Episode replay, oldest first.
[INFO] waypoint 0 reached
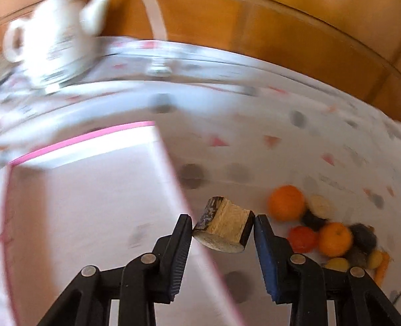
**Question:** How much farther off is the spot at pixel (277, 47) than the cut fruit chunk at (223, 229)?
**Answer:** 24.5 cm.

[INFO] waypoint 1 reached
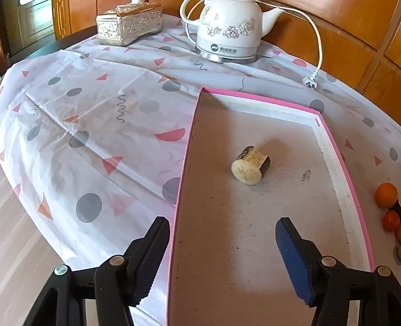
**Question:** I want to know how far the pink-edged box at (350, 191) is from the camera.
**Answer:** 18.1 cm.

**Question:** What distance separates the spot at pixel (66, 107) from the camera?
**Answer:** 26.7 cm.

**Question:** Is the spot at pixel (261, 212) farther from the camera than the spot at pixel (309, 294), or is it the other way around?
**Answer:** The spot at pixel (261, 212).

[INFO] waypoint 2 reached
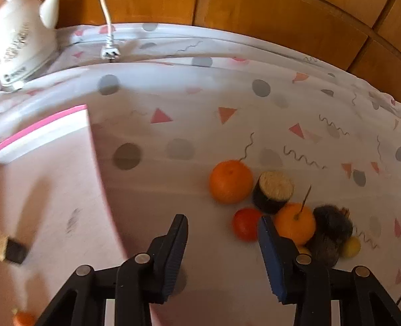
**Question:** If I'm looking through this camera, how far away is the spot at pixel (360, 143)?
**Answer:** 26.9 cm.

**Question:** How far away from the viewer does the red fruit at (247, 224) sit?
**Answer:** 15.7 cm.

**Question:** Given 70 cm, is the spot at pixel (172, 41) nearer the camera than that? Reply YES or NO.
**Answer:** YES.

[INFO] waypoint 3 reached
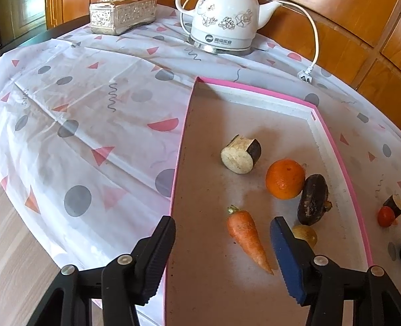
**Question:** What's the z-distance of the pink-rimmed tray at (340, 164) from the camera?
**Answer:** 20.0 cm.

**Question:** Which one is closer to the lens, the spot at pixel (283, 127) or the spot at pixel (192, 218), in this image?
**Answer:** The spot at pixel (192, 218).

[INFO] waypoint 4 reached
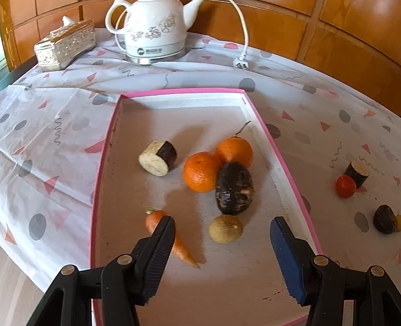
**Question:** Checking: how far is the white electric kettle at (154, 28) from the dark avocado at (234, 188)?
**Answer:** 36.4 cm.

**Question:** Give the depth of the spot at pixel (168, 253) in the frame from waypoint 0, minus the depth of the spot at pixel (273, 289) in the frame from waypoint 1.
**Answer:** -6.1 cm.

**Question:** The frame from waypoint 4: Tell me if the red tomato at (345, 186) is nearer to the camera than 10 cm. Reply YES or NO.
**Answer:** NO.

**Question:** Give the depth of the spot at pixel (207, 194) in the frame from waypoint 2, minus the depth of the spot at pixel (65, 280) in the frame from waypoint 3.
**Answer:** 12.9 cm.

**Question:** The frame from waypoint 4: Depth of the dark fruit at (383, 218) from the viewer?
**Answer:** 17.6 cm.

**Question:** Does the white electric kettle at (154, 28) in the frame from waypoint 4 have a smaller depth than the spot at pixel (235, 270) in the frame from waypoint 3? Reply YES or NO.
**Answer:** NO.

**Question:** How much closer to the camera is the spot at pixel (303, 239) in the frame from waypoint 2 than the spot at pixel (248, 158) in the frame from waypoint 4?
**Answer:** 5.2 cm.

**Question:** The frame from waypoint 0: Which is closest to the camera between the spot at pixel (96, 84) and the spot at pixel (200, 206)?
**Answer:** The spot at pixel (200, 206).

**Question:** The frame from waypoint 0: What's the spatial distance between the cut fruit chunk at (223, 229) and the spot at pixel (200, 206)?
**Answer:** 9.1 cm.

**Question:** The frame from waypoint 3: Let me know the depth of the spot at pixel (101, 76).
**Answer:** 28.3 cm.

